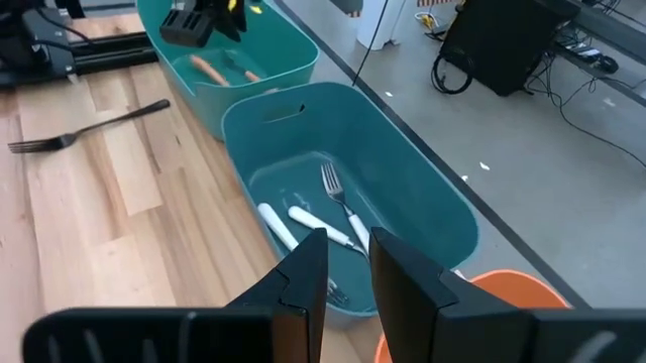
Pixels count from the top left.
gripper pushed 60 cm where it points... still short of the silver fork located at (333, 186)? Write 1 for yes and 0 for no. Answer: 0
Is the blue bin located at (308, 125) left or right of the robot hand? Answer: Left, I think.
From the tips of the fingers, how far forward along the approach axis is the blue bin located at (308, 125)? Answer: 0.361 m or so.
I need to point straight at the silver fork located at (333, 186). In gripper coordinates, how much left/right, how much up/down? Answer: Move the gripper 0.008 m to the right and 0.112 m down.
